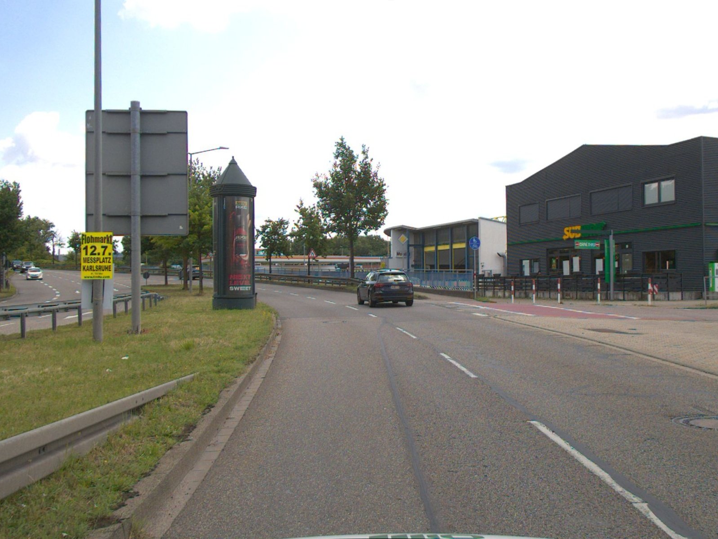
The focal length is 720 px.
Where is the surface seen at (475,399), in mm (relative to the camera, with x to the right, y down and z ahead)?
(1392, 1479, 8633)

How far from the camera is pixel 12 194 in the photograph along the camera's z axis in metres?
63.9

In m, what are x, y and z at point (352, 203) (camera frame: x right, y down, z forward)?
(-0.41, -4.16, 47.80)

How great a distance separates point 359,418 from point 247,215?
19.7m

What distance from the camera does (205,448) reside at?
6.14 meters

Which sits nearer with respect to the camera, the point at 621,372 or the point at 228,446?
the point at 228,446

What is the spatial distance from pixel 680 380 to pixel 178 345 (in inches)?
363

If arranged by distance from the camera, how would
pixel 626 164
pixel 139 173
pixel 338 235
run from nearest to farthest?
pixel 139 173, pixel 626 164, pixel 338 235

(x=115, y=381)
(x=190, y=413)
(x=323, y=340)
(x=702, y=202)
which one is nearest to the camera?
(x=190, y=413)

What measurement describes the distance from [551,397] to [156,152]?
1303cm

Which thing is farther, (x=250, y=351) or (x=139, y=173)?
(x=139, y=173)

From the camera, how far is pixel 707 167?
3377 centimetres

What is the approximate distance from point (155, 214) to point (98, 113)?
396 cm

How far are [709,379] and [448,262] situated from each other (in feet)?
219

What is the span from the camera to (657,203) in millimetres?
36799

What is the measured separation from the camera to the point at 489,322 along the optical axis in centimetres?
2089

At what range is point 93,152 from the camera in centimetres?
1844

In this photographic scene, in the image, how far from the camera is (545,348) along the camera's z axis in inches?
551

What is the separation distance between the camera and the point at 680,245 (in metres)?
34.6

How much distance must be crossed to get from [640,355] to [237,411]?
24.9 feet

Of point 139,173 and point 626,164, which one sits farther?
point 626,164

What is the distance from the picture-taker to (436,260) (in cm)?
7100

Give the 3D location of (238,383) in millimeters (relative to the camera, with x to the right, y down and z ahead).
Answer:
(-1549, 1391, 9388)
